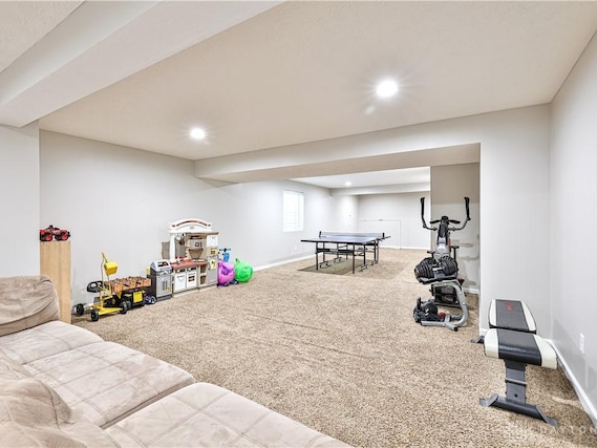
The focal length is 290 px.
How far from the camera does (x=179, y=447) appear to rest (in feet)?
3.25

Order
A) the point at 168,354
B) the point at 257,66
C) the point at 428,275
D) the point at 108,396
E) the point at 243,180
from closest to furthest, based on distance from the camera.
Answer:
the point at 108,396 < the point at 257,66 < the point at 168,354 < the point at 428,275 < the point at 243,180

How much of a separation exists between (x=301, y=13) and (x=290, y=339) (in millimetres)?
2724

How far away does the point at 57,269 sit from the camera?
304cm

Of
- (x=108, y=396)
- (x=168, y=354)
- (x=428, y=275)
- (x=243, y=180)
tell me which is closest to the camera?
(x=108, y=396)

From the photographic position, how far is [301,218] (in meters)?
9.05

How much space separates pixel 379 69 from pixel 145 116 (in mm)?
2423

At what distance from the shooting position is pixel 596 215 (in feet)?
6.00

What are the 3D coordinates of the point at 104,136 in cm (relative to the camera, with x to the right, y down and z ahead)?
(-263, -117, 379)

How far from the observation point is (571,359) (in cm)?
225

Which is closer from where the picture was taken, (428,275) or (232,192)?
(428,275)

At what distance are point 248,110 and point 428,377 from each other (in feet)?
9.45

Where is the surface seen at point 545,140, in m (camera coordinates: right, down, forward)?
(2.33, -0.80, 2.89)

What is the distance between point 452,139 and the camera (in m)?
3.26

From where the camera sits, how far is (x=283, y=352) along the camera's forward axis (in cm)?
270

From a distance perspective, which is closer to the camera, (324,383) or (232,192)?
(324,383)

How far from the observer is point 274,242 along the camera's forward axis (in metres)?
7.73

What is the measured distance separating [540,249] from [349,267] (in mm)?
4862

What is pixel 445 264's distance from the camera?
3630 mm

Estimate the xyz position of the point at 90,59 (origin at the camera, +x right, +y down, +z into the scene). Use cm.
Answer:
(-112, -88, 151)

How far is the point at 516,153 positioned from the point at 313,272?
462 centimetres

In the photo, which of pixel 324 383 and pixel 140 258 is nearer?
pixel 324 383

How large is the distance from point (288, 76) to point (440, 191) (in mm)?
3933
